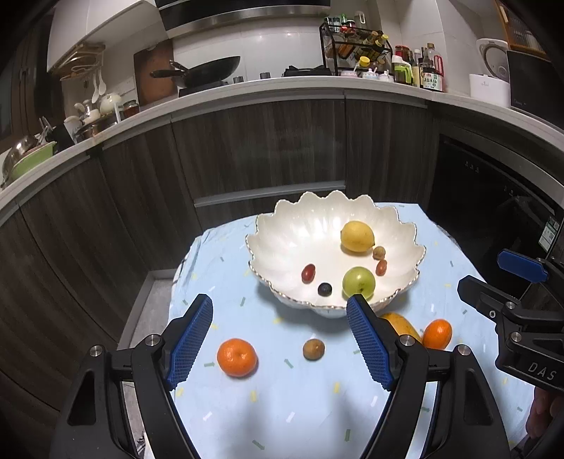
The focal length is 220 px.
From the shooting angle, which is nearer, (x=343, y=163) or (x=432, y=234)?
(x=432, y=234)

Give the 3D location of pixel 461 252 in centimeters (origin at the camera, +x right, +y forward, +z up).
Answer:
(36.5, 32.0, -2.5)

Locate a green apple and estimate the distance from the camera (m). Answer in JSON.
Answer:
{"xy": [358, 281], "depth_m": 0.273}

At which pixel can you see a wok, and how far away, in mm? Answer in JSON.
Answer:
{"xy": [208, 72], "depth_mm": 653}

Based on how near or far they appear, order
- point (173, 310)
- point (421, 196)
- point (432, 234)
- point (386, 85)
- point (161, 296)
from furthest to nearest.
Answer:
1. point (161, 296)
2. point (421, 196)
3. point (386, 85)
4. point (432, 234)
5. point (173, 310)

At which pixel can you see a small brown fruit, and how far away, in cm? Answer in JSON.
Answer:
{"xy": [313, 349], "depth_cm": 23.0}

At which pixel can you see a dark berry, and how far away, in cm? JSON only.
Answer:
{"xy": [324, 288], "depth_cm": 30.6}

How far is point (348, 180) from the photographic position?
30.06 inches

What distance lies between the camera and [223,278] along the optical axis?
36.0 cm

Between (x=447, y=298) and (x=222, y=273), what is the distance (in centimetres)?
38.8

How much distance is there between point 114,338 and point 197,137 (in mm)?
833

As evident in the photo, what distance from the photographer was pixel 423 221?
417 mm

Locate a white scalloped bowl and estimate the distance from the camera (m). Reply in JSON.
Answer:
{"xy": [279, 244], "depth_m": 0.391}

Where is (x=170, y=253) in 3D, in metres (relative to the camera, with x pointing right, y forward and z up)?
(-0.511, 0.923, -0.061)

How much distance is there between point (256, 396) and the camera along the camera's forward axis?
7.97 inches

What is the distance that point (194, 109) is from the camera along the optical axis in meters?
0.57

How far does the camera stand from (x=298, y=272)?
353 mm

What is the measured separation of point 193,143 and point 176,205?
0.862 ft

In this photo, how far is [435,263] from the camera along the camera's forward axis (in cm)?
32.5

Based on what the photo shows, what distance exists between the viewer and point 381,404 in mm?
173

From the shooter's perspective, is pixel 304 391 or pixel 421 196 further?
pixel 421 196

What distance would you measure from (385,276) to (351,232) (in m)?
0.09

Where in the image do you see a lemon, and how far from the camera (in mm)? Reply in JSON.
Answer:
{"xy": [357, 236], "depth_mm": 344}
